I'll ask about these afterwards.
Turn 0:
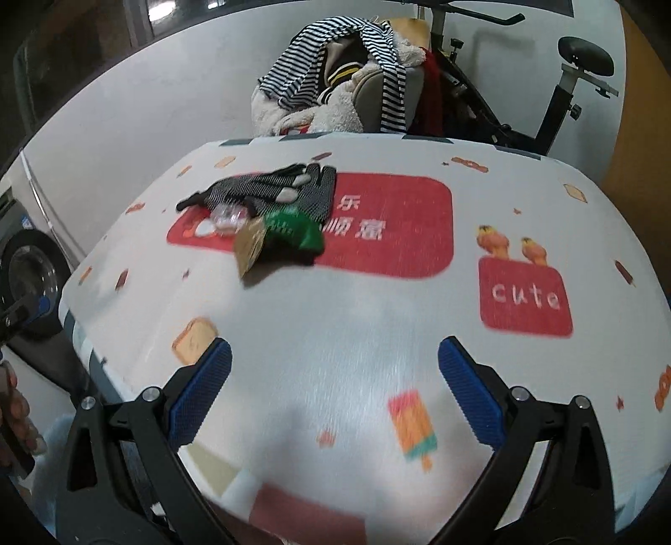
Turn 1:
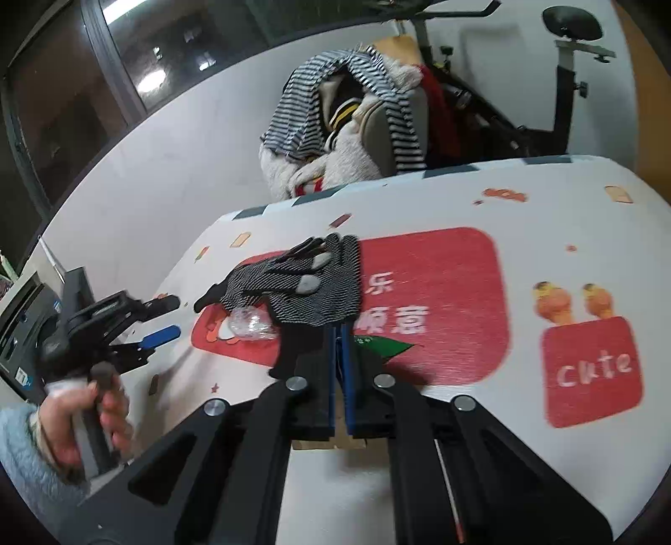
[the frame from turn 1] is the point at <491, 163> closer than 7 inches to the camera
No
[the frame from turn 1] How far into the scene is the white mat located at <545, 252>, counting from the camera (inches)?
7.3 inches
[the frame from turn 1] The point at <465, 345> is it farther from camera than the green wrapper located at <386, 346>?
No
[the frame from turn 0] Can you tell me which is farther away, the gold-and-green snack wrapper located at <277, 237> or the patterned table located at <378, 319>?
The gold-and-green snack wrapper
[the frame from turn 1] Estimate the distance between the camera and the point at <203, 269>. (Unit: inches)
18.2 inches
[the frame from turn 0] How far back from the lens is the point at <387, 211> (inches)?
10.8 inches
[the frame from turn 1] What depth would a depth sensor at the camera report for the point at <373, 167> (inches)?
22.0 inches
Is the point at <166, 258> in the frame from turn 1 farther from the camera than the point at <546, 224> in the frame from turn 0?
Yes
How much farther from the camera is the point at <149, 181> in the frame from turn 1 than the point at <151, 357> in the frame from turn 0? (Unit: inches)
24.8 inches
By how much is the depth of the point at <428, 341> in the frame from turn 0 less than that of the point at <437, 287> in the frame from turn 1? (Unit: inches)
2.0 inches
